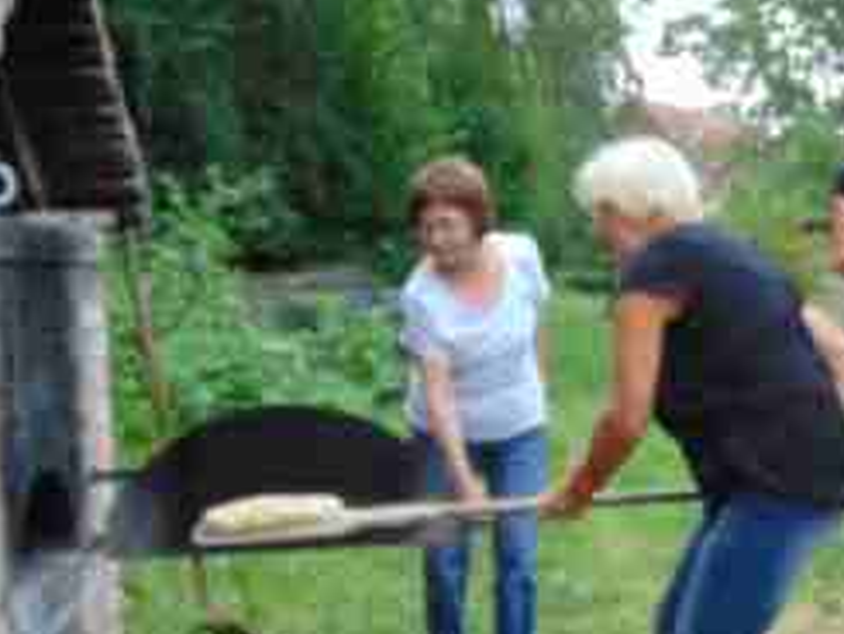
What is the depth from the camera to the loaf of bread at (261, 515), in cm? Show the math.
Edges: (195, 524), (348, 508)
True size across the view ≈ 36.2 cm
Size in the image = √((348 - 195)² + (524 - 508)²) = 154 px
Focal length ≈ 1770 px
Distance from the camera = focal length × true size / size in the image = 1770 × 36.2 / 154 = 416.1 cm
